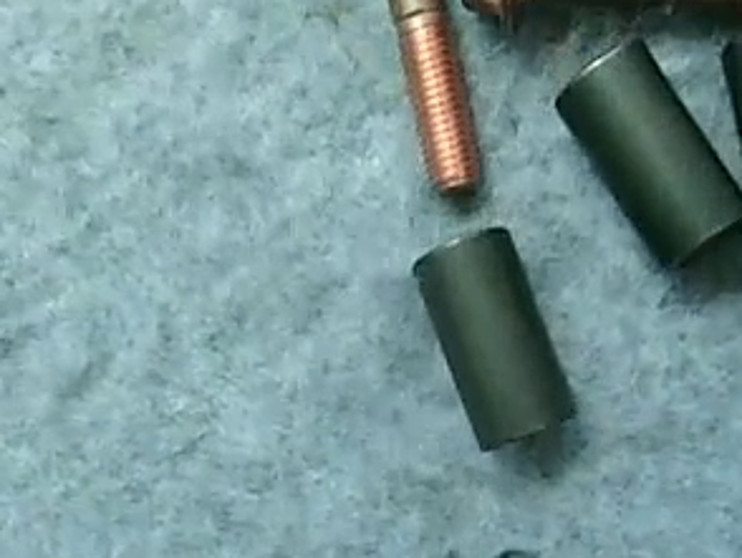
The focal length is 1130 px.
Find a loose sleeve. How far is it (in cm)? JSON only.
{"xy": [495, 342], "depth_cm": 18.7}
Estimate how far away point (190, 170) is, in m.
0.211
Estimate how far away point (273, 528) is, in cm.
20.9
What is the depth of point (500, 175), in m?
0.202
